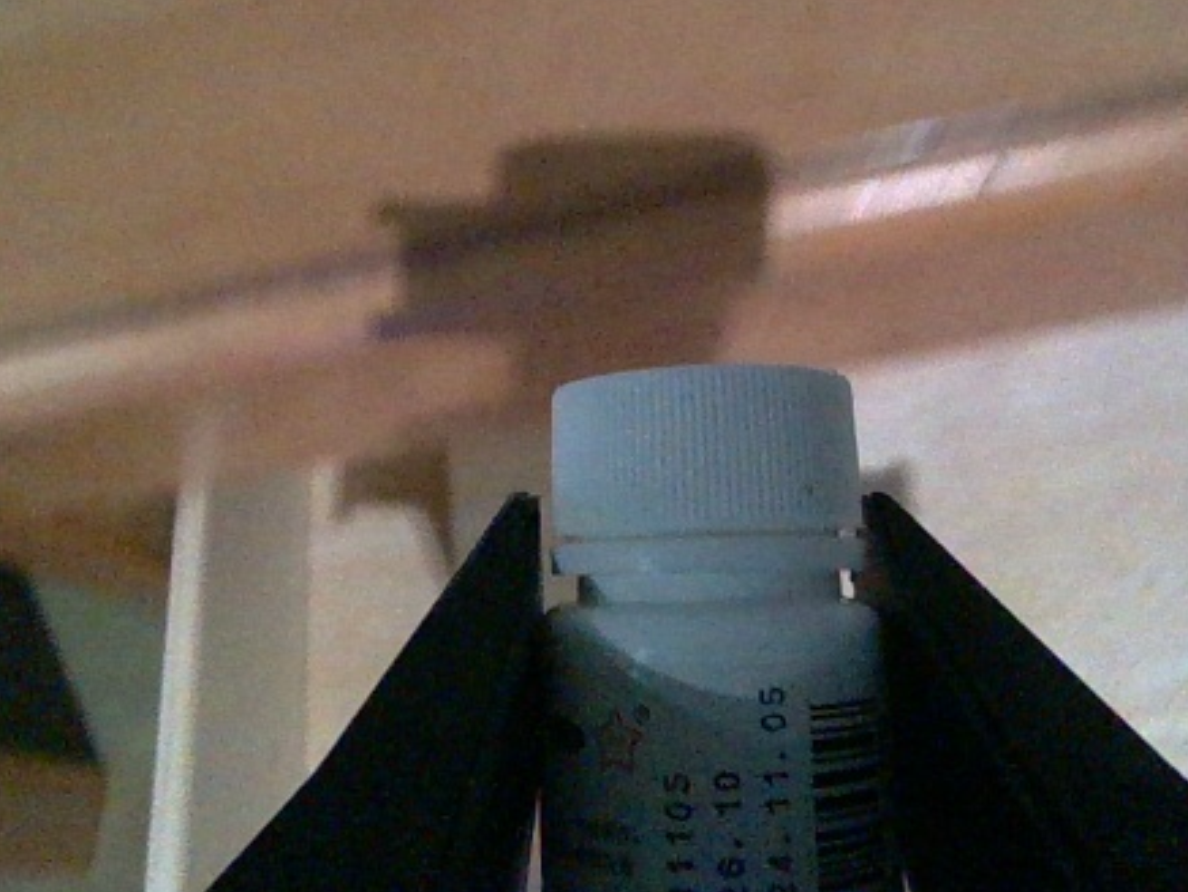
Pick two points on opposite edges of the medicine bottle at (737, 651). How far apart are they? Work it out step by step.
Physical span ≈ 2.5 cm
Edge pixels: (547, 651), (876, 651)
Span in the image = 876 - 547 = 329 px
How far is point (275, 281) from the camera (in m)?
0.192
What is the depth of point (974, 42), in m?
0.181
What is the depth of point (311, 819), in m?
0.063
